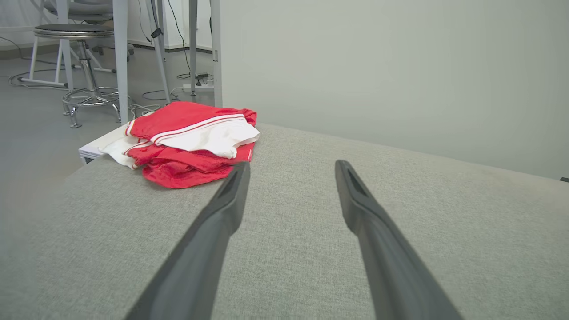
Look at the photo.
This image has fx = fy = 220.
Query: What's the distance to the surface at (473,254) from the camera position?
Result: approximately 24.3 cm
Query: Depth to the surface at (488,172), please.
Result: approximately 43.5 cm
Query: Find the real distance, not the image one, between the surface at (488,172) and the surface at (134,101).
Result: approximately 174.9 cm
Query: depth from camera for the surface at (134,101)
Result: approximately 140.6 cm
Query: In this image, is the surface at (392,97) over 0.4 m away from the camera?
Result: yes
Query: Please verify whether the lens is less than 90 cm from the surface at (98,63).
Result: no
